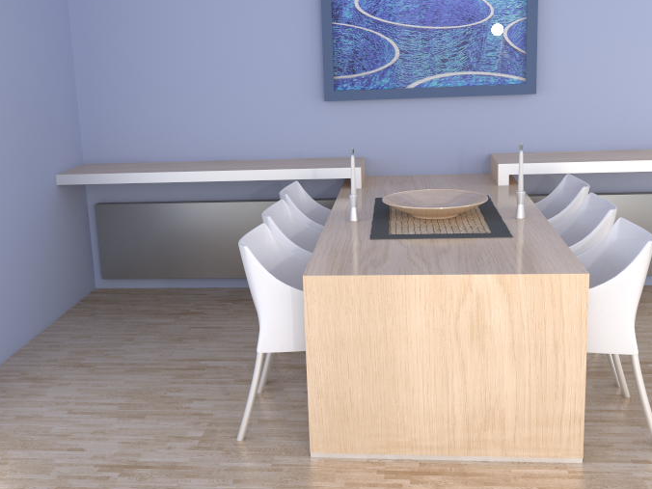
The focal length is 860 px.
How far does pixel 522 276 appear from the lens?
3030 millimetres

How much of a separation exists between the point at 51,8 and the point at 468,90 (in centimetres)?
253

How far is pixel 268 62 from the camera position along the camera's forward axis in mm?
5249

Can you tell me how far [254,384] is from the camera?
3.38 m

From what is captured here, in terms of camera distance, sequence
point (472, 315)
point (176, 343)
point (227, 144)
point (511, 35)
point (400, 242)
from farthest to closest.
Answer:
point (227, 144) → point (511, 35) → point (176, 343) → point (400, 242) → point (472, 315)

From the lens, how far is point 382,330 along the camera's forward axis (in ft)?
10.2

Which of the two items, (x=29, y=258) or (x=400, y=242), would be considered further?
(x=29, y=258)

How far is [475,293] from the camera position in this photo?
306 cm

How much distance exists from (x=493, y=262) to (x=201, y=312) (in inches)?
92.9

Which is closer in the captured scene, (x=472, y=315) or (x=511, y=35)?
(x=472, y=315)

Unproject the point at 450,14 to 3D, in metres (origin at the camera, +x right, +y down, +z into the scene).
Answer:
(0.73, -1.34, 5.02)

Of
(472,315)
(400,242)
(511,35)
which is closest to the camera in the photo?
(472,315)

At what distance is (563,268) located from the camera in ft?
10.1

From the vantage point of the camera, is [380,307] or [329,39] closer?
[380,307]

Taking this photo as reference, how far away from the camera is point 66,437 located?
3.49m

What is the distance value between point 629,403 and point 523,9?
7.95 ft

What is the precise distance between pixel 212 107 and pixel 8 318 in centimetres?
182

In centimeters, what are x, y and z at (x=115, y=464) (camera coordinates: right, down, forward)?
(-81, 84, 325)

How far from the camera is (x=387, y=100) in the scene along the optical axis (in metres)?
5.24

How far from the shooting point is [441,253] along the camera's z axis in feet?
11.0

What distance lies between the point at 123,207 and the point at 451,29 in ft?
7.61

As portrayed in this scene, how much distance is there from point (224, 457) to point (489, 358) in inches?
42.3

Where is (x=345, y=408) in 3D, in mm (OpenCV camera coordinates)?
(73, 613, 3207)
